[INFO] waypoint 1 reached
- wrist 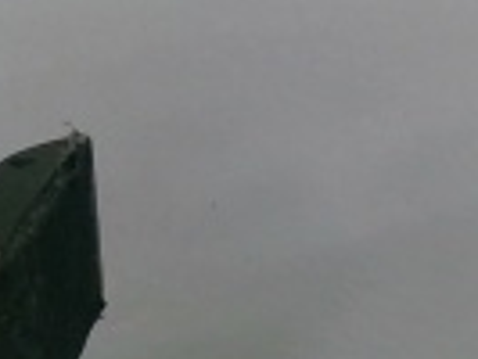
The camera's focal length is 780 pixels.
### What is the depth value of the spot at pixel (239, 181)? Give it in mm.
161

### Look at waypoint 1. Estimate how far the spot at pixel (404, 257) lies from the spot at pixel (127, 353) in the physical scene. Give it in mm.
56

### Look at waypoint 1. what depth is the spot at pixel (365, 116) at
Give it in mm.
169

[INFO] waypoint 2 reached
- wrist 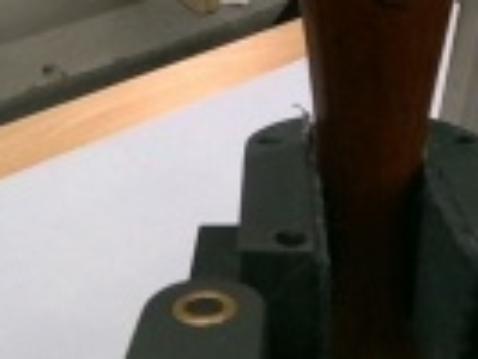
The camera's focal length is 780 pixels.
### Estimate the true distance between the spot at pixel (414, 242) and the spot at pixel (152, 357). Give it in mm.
43

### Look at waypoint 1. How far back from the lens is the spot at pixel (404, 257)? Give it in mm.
153

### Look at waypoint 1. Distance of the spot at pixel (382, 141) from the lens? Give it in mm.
166

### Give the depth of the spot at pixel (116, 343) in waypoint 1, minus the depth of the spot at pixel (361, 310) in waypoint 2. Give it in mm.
43

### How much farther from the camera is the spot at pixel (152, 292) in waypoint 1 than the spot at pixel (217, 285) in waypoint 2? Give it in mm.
73

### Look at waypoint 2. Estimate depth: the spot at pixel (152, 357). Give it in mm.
66

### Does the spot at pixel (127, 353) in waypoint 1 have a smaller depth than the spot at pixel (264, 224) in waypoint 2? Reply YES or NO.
NO

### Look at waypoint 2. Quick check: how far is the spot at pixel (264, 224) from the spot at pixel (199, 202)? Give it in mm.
391

